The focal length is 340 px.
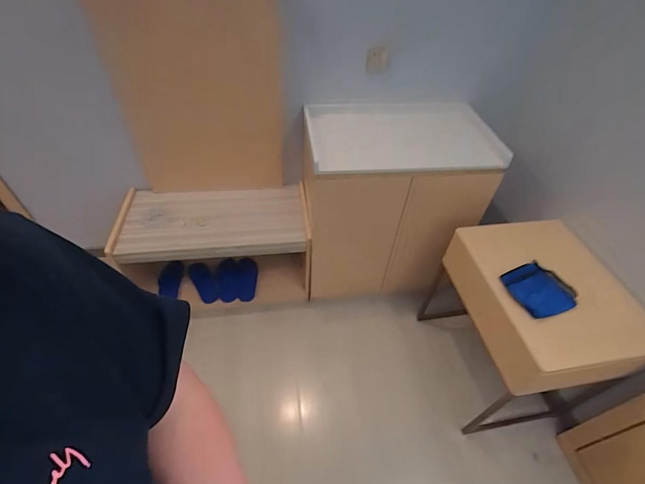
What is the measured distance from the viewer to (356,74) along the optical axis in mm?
1000

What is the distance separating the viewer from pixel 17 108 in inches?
51.58

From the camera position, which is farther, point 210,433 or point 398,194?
point 398,194

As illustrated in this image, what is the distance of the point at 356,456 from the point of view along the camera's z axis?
4.428 feet

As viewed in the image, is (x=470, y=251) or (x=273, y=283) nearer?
(x=470, y=251)

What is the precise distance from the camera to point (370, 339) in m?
1.589

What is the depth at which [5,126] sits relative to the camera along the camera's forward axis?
1.353m

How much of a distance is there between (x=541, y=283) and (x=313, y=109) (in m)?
1.040

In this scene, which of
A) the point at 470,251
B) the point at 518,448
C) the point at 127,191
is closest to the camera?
the point at 470,251

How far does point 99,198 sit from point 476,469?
1949 millimetres

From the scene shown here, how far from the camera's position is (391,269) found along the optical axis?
60.36 inches

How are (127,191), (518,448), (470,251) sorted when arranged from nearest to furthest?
1. (470,251)
2. (518,448)
3. (127,191)

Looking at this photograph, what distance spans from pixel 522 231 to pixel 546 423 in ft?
2.628

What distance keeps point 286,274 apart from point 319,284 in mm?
238

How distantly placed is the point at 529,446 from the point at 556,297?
69.3cm

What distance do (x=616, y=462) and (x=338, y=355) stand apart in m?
1.027

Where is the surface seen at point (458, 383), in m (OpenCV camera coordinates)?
(0.585, 0.608, 1.447)

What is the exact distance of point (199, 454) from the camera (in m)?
0.376

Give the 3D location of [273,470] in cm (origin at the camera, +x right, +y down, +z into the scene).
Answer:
(-19.0, 89.1, 132.9)

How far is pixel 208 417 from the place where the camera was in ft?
1.259

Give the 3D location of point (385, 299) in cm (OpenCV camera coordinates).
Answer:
(30.4, 27.3, 161.3)

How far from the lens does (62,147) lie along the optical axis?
4.760ft

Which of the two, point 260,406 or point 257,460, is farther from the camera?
point 260,406
